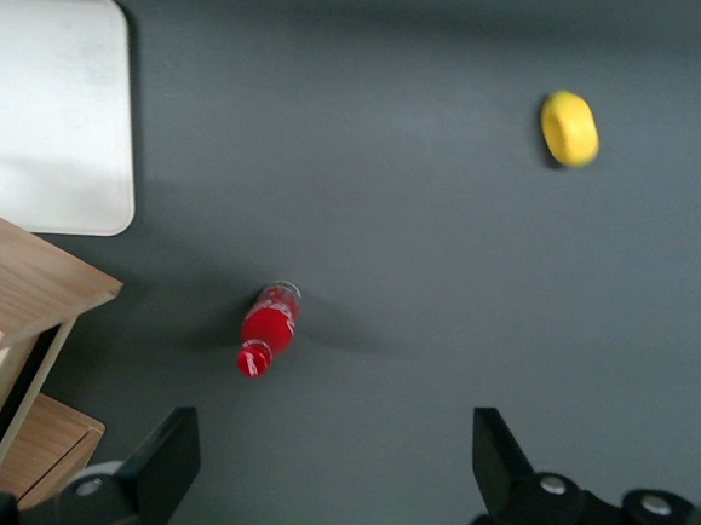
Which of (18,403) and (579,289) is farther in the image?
(579,289)

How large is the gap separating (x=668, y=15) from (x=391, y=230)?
1.323ft

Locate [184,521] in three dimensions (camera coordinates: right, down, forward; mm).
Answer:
(-233, 366, 659)

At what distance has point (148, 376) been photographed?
23.97 inches

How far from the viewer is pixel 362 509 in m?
0.66

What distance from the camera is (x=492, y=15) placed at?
0.52 m

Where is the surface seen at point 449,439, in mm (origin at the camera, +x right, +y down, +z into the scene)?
(136, 243, 637)

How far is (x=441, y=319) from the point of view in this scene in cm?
59.8

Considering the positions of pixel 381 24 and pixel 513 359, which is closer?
pixel 381 24

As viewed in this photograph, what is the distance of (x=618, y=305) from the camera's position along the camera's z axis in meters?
0.60

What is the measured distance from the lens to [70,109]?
0.53 meters

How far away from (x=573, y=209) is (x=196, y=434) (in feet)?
1.79

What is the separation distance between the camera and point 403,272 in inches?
22.97

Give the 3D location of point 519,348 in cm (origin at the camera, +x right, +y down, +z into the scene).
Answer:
(22.3, 11.4, 61.0)

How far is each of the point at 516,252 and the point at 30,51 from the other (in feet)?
2.00

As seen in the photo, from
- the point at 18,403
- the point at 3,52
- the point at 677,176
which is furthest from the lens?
the point at 677,176

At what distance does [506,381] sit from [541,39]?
0.43 metres

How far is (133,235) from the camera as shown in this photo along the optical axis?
56.8 centimetres

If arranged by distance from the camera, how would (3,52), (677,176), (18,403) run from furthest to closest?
(677,176) → (3,52) → (18,403)

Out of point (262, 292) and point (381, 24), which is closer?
point (381, 24)

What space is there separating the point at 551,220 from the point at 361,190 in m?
0.24

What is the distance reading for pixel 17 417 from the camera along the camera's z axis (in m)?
0.39

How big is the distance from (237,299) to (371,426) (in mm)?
247
